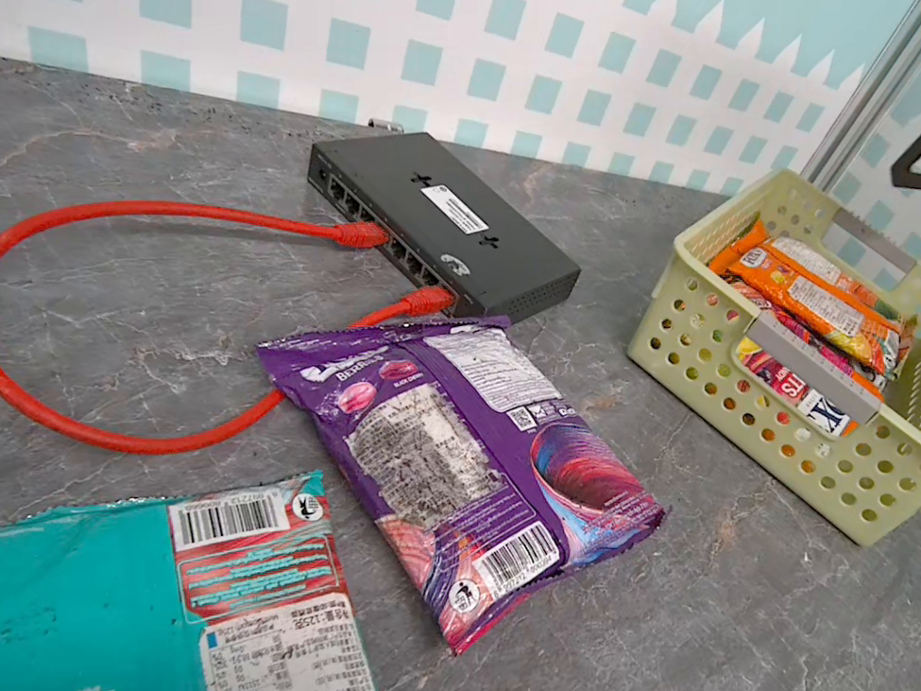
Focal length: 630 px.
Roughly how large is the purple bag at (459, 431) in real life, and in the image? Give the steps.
Actual size ≈ 14.6 cm
Endpoints: (389, 326), (556, 577)
Apparent size = √((556 − 389)² + (577 − 326)²) = 301 px
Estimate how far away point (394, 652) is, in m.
0.240
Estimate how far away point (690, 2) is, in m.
0.590
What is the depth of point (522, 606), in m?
0.275
